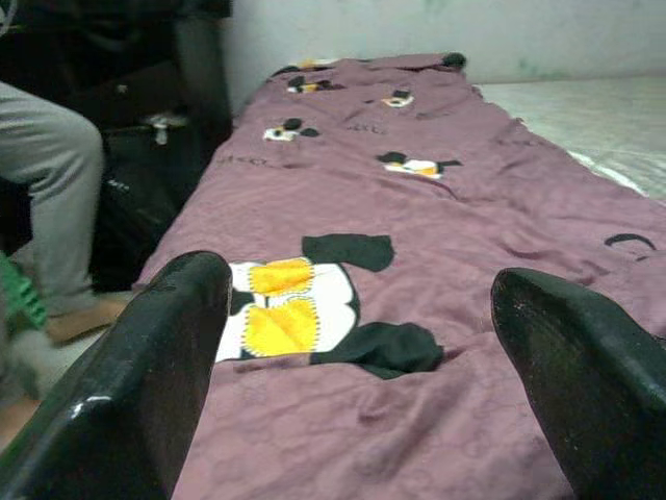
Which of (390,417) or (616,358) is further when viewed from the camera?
(390,417)

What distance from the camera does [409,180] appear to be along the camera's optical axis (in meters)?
0.645

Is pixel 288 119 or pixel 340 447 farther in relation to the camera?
pixel 288 119

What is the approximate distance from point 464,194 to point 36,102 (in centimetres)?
85.5

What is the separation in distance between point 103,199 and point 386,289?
2.990 feet

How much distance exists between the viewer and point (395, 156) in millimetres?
752

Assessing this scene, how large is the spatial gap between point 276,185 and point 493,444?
516mm

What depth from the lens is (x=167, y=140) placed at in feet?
3.844

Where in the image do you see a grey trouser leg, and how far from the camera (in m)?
[52,186], 0.890 m

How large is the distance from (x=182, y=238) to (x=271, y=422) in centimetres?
34.7

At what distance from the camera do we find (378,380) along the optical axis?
0.285 m

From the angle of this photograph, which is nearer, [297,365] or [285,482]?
[285,482]

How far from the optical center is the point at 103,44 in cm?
102.0

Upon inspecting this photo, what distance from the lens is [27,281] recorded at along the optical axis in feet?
3.384

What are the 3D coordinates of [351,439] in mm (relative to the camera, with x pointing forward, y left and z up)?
(239, -10, -108)

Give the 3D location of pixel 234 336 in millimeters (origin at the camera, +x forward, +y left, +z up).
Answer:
(364, 84, -76)

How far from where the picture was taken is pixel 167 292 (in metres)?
0.076

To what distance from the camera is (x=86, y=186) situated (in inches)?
36.39
